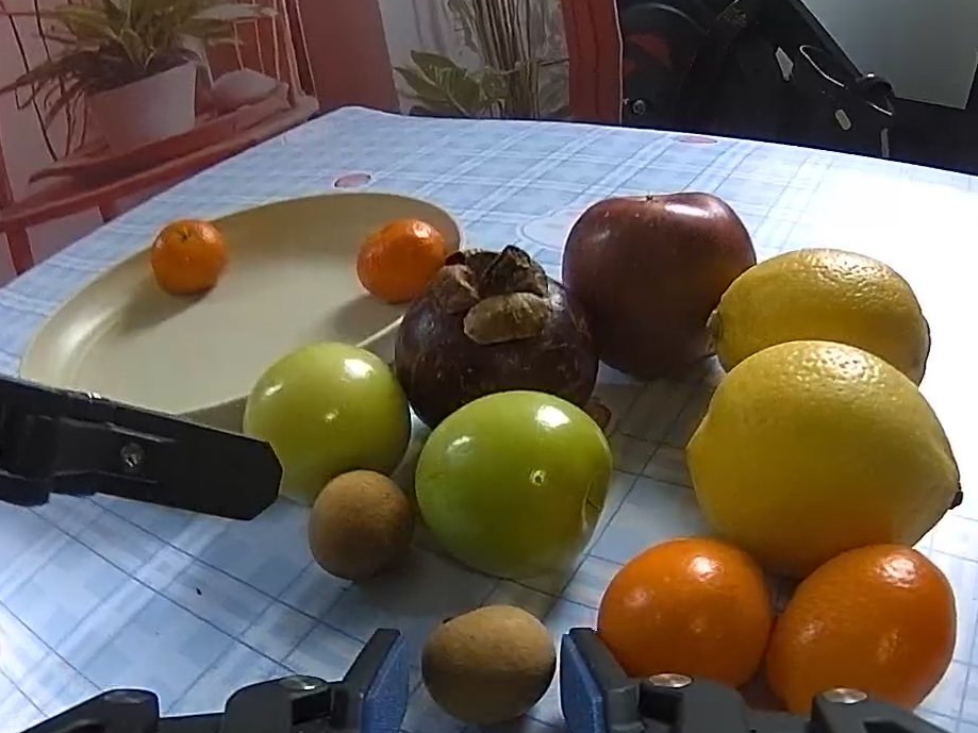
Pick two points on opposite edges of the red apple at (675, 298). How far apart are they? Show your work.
True size ≈ 5.6 cm
Opposite edges: (626, 195), (703, 357)
Apparent size = √((703 − 626)² + (357 − 195)²) = 179 px
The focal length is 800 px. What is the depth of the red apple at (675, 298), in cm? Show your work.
Depth = focal length × true size / apparent size = 800 × 5.6 / 179 = 25.0 cm
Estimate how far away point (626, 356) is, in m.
0.246
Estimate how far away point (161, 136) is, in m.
0.848
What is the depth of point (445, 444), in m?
0.183
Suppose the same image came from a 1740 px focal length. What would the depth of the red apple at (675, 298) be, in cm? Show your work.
Depth = focal length × true size / apparent size = 1740 × 5.6 / 179 = 54.4 cm
